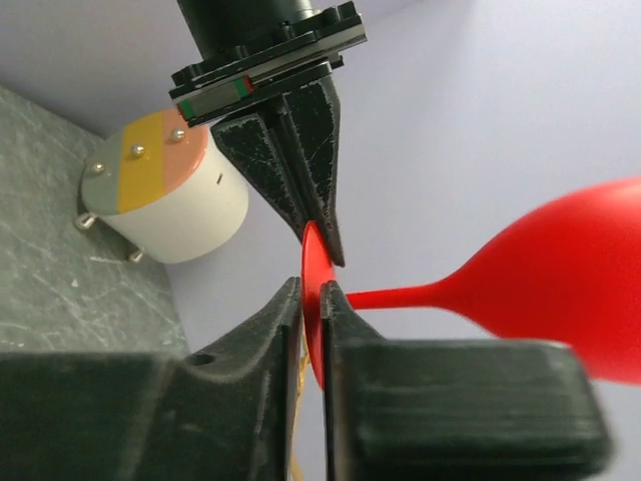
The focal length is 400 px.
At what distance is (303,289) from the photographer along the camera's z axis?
0.451 ft

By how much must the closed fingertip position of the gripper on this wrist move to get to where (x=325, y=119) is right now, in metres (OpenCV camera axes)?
(0.002, -0.063, 0.005)

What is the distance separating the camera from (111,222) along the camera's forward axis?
2.090ft

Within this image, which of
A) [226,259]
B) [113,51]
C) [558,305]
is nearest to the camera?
[558,305]

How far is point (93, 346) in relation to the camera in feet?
1.903

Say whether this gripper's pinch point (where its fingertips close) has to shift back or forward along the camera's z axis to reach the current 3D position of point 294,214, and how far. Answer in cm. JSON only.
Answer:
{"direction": "forward", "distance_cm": 2.4}

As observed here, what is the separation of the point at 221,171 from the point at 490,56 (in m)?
0.586

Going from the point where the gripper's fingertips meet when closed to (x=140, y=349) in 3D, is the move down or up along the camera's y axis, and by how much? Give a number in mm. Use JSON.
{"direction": "down", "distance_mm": 177}

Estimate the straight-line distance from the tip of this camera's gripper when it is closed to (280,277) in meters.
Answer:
0.681

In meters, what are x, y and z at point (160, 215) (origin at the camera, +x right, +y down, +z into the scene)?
(-0.267, -0.035, 0.626)

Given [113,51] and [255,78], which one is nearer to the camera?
[255,78]

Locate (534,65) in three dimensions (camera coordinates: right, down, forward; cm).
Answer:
(41.2, -34.3, 77.8)

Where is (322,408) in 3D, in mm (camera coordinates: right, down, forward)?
(-12, 336, 773)

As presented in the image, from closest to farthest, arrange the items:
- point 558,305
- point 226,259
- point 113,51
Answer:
point 558,305 → point 113,51 → point 226,259

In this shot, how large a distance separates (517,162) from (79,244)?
79.8cm

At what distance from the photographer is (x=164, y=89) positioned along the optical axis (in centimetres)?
80.3

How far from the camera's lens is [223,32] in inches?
6.41

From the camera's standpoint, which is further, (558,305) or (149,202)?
(149,202)

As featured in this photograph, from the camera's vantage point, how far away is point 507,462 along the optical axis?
29 mm

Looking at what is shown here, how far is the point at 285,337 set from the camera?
0.102 m

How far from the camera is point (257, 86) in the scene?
0.152 m

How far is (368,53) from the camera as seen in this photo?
84.6 centimetres

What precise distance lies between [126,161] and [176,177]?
12.0cm

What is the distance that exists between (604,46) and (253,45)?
2.891ft

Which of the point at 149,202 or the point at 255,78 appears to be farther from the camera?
the point at 149,202

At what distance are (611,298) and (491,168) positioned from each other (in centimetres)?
69.4

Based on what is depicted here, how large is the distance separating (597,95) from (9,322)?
39.90 inches
